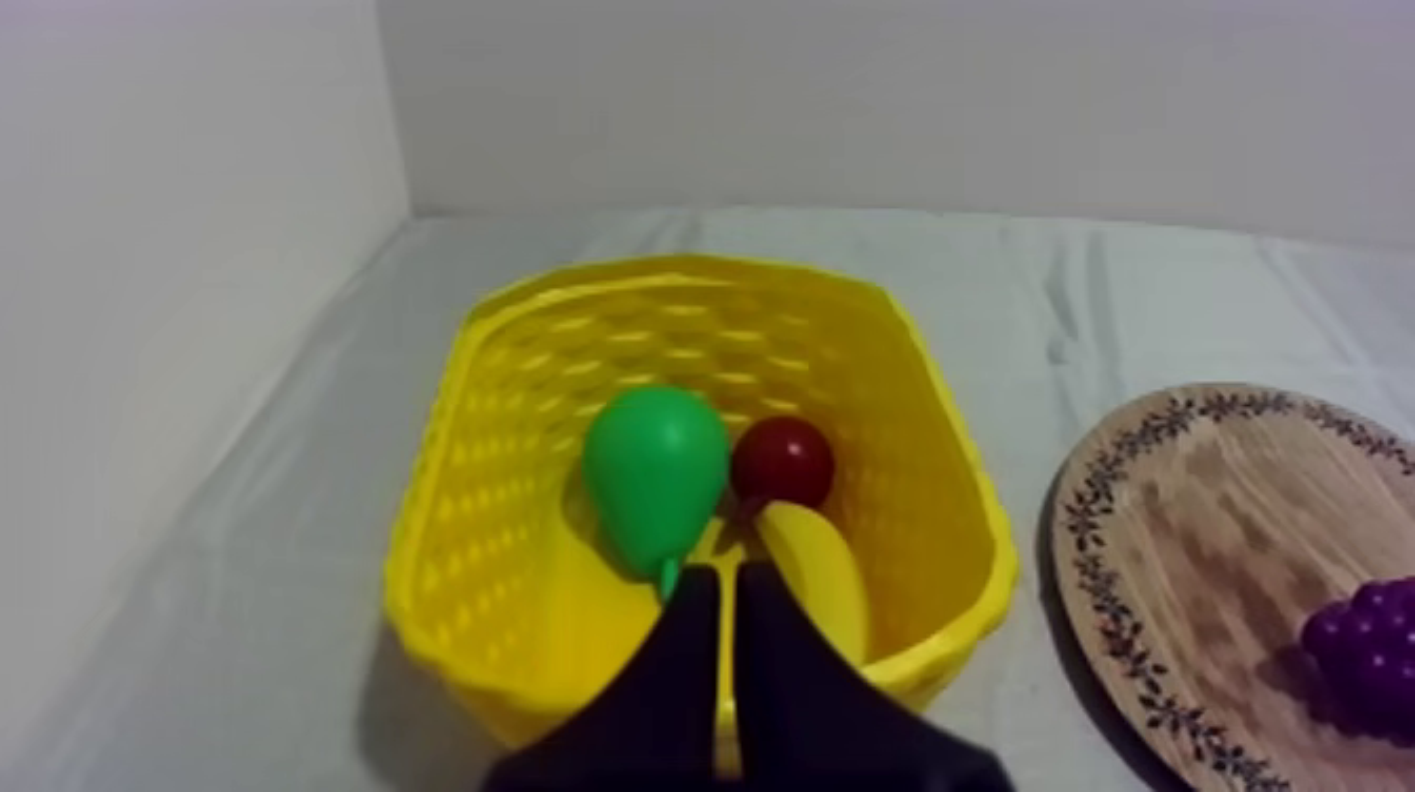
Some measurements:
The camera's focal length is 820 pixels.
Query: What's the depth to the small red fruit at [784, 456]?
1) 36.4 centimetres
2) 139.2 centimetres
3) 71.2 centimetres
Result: 1
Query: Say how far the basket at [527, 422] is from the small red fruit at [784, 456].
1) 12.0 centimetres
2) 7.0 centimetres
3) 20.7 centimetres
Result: 1
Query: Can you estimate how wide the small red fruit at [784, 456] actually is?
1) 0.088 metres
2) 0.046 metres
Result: 2
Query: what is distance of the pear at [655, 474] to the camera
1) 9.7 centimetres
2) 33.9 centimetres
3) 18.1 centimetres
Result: 2
